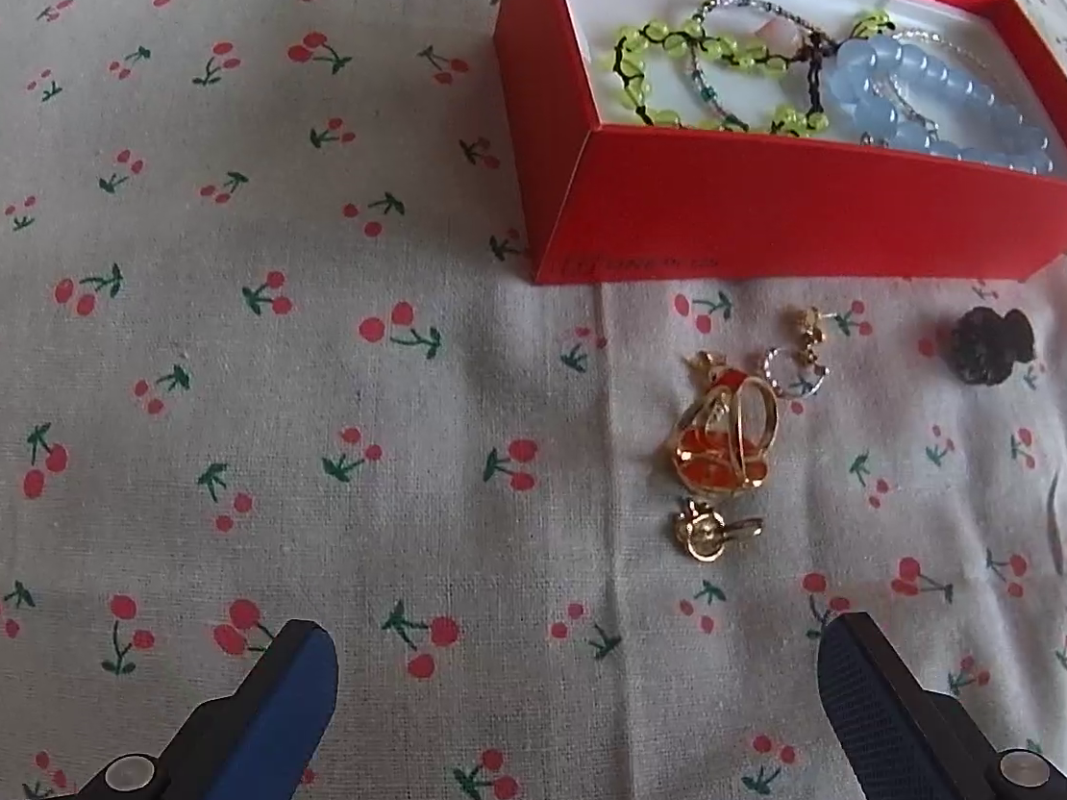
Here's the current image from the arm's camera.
| estimated 3D distance, the small gold charm seen at (712, 450) to the red box seen at (616, 199) (centimeters) | 6.2 |
| width of the small gold charm seen at (712, 450) (centimeters) | 2.4 |
